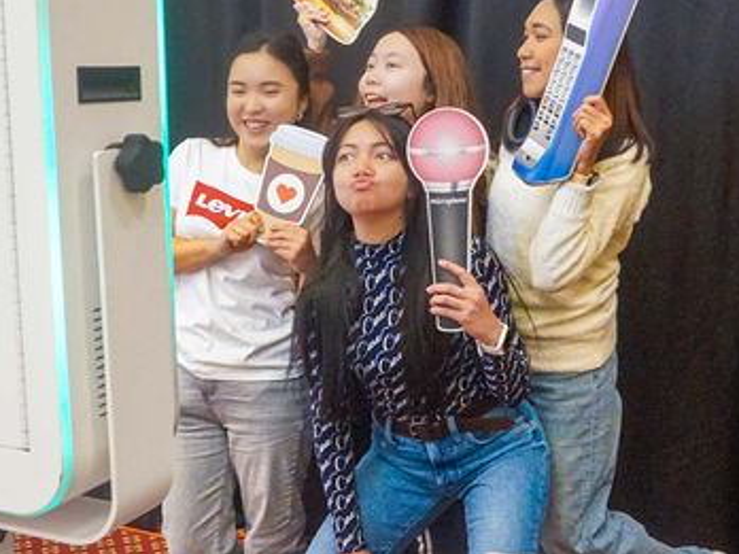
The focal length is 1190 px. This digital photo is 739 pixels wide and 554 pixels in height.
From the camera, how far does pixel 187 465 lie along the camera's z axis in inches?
95.8

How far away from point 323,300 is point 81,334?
43.8 inches

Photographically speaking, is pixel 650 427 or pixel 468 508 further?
pixel 650 427

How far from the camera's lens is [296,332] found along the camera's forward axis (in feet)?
6.89

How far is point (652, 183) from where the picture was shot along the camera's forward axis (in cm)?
247

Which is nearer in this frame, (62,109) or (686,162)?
(62,109)

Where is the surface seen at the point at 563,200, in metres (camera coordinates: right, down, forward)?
(0.32, -0.13, 1.98)

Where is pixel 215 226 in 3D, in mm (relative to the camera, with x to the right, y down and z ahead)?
(-303, -100, 2320)

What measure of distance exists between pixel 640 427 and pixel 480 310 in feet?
2.84

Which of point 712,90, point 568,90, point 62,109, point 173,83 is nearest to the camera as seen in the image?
point 62,109

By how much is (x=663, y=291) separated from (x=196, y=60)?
130 cm

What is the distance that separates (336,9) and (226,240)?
53cm

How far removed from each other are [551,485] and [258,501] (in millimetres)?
629

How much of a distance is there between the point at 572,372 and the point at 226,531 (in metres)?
0.83

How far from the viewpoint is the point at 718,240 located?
2.45m

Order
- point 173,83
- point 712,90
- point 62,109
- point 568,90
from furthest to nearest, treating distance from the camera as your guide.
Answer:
point 173,83
point 712,90
point 568,90
point 62,109

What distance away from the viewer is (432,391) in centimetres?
196

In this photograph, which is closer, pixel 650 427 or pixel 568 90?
pixel 568 90

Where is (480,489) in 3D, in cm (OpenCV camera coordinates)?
(18, 35, 198)

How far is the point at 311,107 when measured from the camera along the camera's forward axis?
246 centimetres

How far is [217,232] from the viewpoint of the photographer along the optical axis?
232cm

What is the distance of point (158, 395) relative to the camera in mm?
1008

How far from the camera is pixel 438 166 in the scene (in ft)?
6.02
